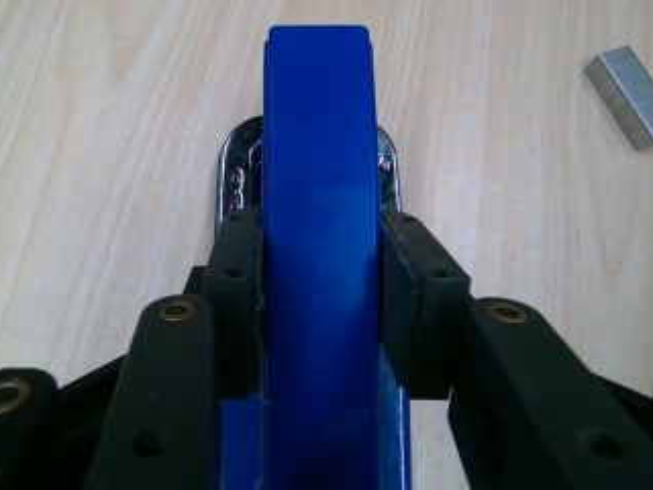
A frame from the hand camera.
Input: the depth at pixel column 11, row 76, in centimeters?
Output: 15.4 cm, roughly.
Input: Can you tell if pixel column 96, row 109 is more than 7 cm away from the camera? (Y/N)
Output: Y
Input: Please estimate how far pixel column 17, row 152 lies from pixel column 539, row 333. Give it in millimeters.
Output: It comes to 166 mm.
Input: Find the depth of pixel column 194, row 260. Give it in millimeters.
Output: 138 mm, roughly.
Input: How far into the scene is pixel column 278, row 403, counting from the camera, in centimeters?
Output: It's roughly 8.8 cm from the lens.
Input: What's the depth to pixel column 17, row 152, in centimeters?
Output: 14.5 cm, roughly.
